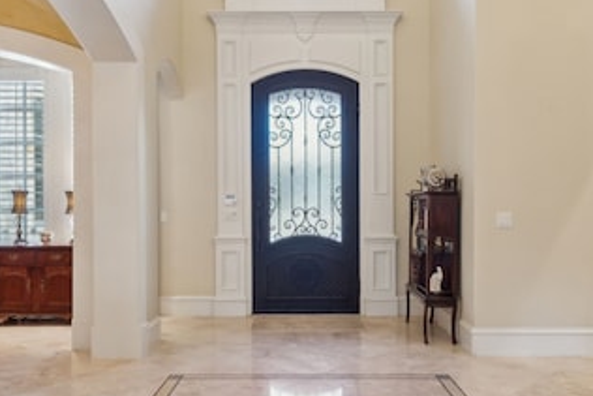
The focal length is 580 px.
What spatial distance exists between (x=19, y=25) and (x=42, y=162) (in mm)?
2237

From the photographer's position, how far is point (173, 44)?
6.11 metres

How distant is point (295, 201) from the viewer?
21.5 ft

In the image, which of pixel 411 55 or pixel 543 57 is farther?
pixel 411 55

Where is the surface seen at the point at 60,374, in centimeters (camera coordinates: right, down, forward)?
(-172, 129, 420)

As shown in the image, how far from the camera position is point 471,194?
482 cm

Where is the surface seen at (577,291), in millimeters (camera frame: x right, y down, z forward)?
(2288, 770, 4720)

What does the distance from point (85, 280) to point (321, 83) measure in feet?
10.9

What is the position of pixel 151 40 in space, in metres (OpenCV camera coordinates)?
(-1.28, -1.38, 5.14)

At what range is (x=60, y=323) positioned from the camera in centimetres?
600

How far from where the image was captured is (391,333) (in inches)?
219

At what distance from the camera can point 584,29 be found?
4764 millimetres

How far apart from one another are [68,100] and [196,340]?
11.1 feet

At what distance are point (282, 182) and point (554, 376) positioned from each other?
3479 mm

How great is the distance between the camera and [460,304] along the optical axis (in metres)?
5.16

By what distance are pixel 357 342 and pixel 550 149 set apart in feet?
7.62

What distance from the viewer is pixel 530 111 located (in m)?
4.75

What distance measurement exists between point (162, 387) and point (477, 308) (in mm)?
2583

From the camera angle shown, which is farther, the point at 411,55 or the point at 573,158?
the point at 411,55

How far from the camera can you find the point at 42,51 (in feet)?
16.3

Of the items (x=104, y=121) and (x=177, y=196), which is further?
(x=177, y=196)
